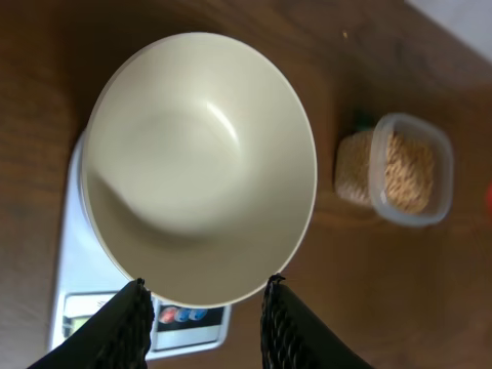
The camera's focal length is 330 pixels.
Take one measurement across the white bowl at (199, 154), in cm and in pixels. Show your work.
Real span ≈ 16.5 cm
Edge pixels: (198, 33), (198, 305)
Span in pixels = 305 - 33 = 272 px
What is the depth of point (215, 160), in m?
0.280
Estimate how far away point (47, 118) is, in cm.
25.0
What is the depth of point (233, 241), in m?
0.260
